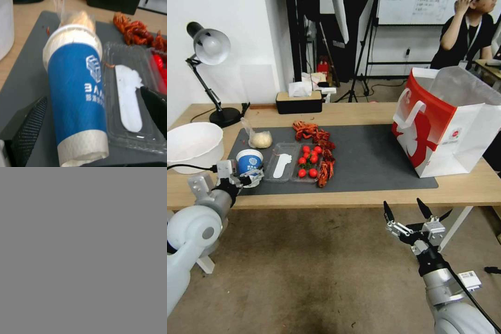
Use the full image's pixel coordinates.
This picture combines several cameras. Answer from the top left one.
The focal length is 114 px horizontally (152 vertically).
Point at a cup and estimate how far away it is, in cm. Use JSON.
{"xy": [76, 97], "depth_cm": 11.8}
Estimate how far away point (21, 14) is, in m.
0.352
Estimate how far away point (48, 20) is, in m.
0.357
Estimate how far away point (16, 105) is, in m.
0.176
